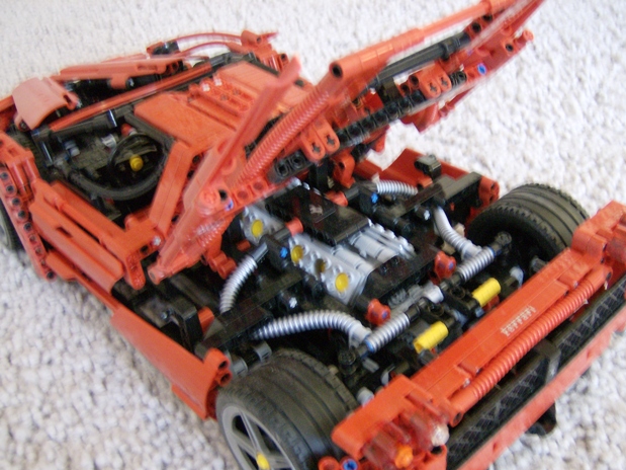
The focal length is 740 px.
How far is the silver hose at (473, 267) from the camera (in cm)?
36.0
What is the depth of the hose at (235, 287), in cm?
35.8
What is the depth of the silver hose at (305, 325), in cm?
33.8
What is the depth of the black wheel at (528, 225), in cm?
40.7
